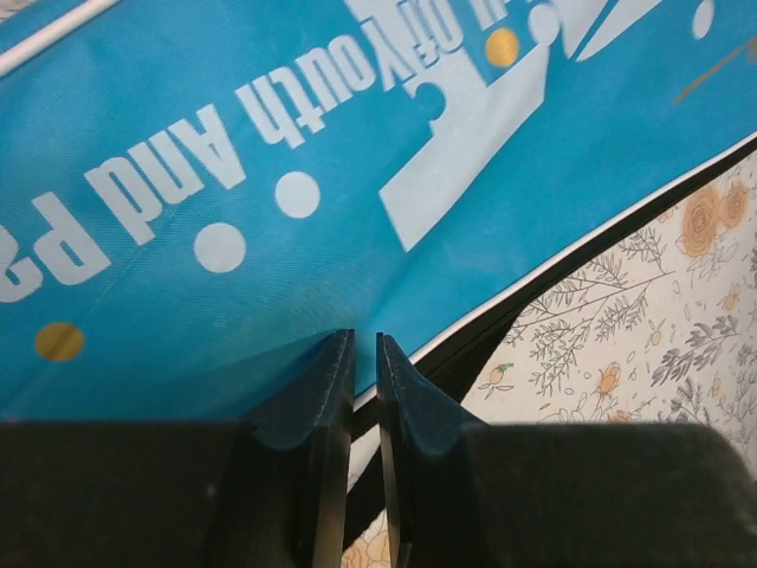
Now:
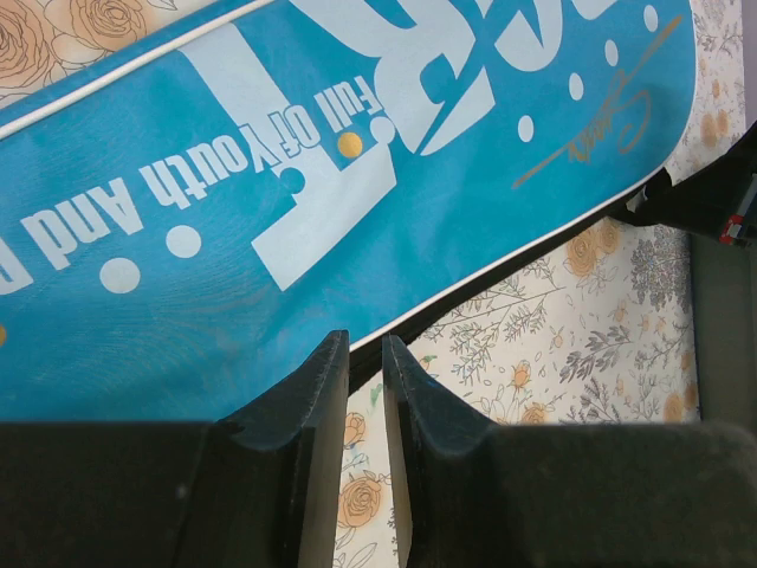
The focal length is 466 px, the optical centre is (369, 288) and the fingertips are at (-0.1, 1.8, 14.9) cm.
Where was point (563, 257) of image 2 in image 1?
[677, 234]
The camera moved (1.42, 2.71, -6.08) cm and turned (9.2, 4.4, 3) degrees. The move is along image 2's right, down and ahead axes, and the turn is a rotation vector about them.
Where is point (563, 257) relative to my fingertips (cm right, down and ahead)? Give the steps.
Match in image 1: (677, 234)
Lens distortion: small
Corrected for the turn = (677, 234) rotated by (-9.2, -4.4, -3) degrees = (625, 296)
Disparity in x = 625 - 563 = 62 px
Pixels from centre = 625 - 369 = 256 px
Depth = (focal length · move right - pixels from centre · move ahead) / disparity = (466 · 1.42 - 256 · (-6.08)) / 62 = (661.72 - (-1556.48)) / 62 = 2218.2 / 62 = 35.8 cm
Right of the camera = (x - centre x) · depth / focal length = (563 - 369) · 35.8 / 466 = 14.9 cm
Down from the camera = (y - centre y) · depth / focal length = (257 - 288) · 35.8 / 466 = -2.4 cm
From the fingertips = (right, down, depth) - fingertips = (14.9, -2.4, 35.8) - (-0.1, 1.8, 14.9) = (15.0, -4.2, 20.9) cm
Is that point where the fingertips would close? no
